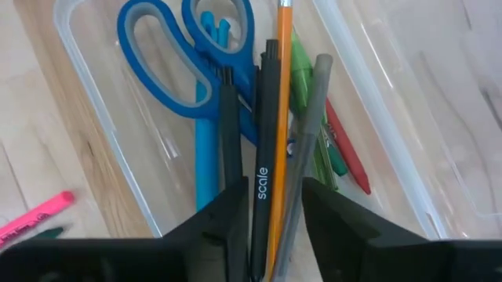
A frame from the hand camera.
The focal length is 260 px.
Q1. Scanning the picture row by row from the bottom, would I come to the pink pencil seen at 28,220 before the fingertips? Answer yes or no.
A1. Yes.

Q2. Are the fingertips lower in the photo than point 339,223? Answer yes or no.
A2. No.

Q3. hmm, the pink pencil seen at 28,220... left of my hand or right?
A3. left

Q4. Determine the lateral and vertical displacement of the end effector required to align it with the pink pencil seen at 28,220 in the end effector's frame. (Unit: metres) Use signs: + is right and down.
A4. -0.15, +0.05

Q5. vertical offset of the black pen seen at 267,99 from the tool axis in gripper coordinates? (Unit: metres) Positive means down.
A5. -0.03

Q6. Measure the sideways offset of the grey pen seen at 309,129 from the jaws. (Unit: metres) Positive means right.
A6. +0.02

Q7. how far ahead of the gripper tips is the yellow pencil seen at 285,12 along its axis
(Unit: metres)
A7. 0.05

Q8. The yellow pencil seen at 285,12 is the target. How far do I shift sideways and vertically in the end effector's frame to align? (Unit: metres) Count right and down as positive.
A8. +0.01, -0.07

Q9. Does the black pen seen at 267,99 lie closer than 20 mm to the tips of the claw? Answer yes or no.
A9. No.

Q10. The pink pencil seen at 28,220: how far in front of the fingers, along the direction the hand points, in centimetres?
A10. 4

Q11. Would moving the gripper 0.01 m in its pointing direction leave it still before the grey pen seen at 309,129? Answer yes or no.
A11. Yes.

